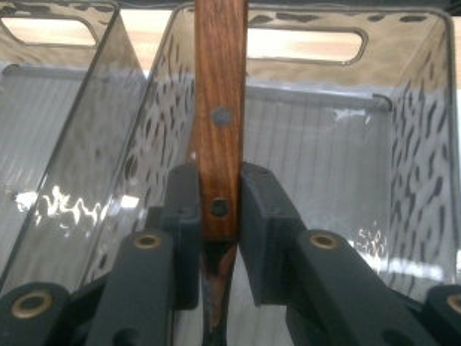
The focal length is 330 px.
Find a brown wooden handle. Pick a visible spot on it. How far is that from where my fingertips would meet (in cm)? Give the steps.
Where the fingertips would meet: pixel (214, 186), depth ≈ 11.2 cm
Brown wooden handle: pixel (212, 124), depth ≈ 8.2 cm
Ahead = object depth - fingertip depth = 8.2 - 11.2 = -3.0 cm
Right of the fingertips ≈ -0.3 cm
Down from the fingertips ≈ -1.7 cm
Total distance = √(ahead² + right² + down²) = √((-3.0)² + (-0.3)² + (-1.7)²) = 3.5 cm
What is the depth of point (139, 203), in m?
0.193
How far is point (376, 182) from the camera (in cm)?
21.8
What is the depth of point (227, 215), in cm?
8.7
